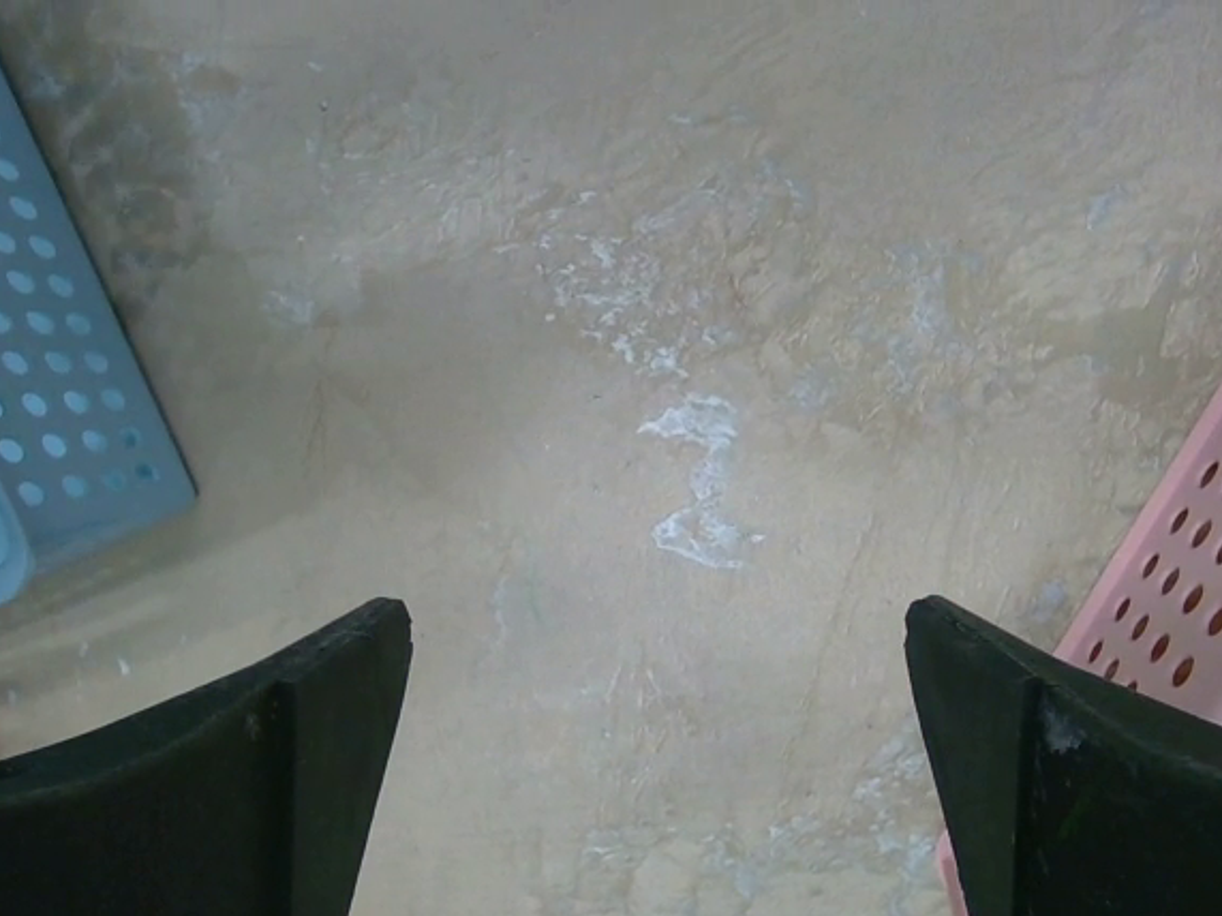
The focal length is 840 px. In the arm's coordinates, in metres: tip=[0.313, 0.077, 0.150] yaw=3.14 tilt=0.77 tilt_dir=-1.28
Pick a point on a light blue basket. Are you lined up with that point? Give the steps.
Light blue basket: pixel (71, 461)
Spot straight below the gripper: (771, 505)
Gap right in the image ≈ -0.229 m
Gap up in the image ≈ 0.017 m
Image right, in the arm's axes = (cos(yaw), sin(yaw)) = (cos(3.14), sin(3.14)) = (-1.000, 0.002)
Image up, in the arm's axes = (-sin(yaw), cos(yaw)) = (-0.002, -1.000)
Move = gap right × image right + gap up × image up = -0.229 × (-1.000, 0.002) + 0.017 × (-0.002, -1.000) = (0.229, -0.017) m
Target = tip + move = (0.313, 0.077) + (0.229, -0.017) = (0.542, 0.060) m
Distance to move = √(0.229² + (-0.017)²) = 0.230 m
Lined up (within 0.02 m)? 0.230 ≥ 0.02, so no
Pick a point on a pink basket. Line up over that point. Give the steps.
Pink basket: pixel (1208, 615)
Spot straight below the gripper: (771, 505)
Gap right in the image ≈ 0.115 m
Gap up in the image ≈ -0.017 m
Image right, in the arm's axes = (cos(yaw), sin(yaw)) = (cos(3.14), sin(3.14)) = (-1.000, 0.002)
Image up, in the arm's axes = (-sin(yaw), cos(yaw)) = (-0.002, -1.000)
Move = gap right × image right + gap up × image up = 0.115 × (-1.000, 0.002) + (-0.017) × (-0.002, -1.000) = (-0.115, 0.017) m
Target = tip + move = (0.313, 0.077) + (-0.115, 0.017) = (0.198, 0.094) m
Distance to move = √((-0.115)² + 0.017²) = 0.116 m
Lined up before moving (within 0.02 m)? 0.116 ≥ 0.02, so no
